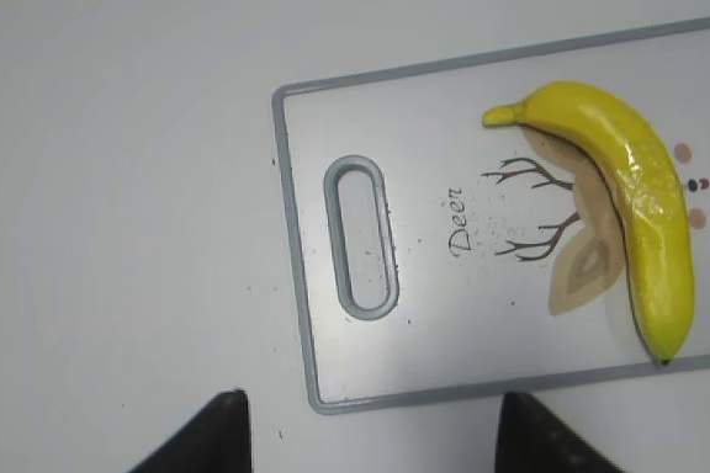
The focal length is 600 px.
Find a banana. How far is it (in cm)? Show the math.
Pixel: (576, 111)
Edges: (540, 89), (693, 299)
Size in pixels = sqrt((693 - 540)^2 + (299 - 89)^2) = 260 px
Physical size ≈ 15.2 cm
Depth = focal length * physical size / size in pixels = 600 * 15.2 / 260 = 35.1 cm
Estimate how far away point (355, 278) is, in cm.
39.5
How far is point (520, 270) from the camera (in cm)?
38.5
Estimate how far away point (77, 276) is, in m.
0.413
